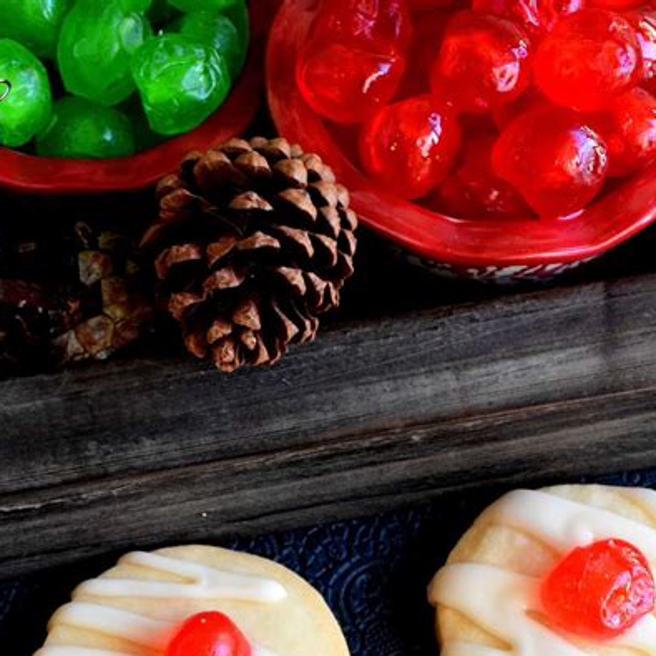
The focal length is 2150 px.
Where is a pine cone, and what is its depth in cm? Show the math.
Pixel: (249, 249)
Edges: (223, 371), (274, 140)
Span in the image = √((274 - 223)² + (371 - 140)²) = 237 px
Real span ≈ 3.9 cm
Depth = focal length · real span / span in the image = 2150 · 3.9 / 237 = 35.4 cm
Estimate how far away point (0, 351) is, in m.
0.384
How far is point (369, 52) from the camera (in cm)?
36.9
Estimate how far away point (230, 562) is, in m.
0.407
